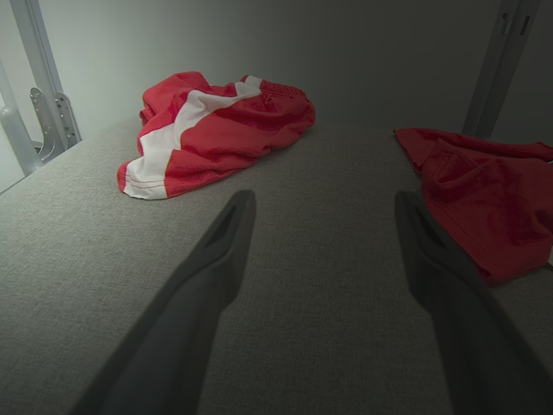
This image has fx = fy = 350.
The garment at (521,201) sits 25.7 centimetres from the camera.
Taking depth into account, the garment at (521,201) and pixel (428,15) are 48.2 centimetres apart.
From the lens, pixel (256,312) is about 22.4 centimetres away.
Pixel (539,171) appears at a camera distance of 27.5 centimetres.
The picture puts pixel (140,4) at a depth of 66.4 centimetres.
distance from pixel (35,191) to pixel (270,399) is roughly 27.9 centimetres
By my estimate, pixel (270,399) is 18.7 centimetres from the camera.
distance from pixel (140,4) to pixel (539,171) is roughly 71.8 centimetres
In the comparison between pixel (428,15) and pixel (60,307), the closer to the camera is pixel (60,307).
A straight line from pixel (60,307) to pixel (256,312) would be 12.2 centimetres long.
